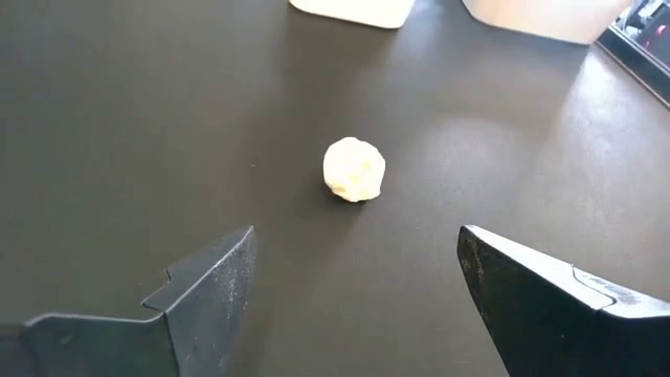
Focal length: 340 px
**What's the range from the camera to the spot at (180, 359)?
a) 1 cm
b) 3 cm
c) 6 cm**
c

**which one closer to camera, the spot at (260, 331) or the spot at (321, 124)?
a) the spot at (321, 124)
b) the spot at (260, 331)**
b

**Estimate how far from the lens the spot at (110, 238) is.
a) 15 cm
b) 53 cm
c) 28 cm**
a

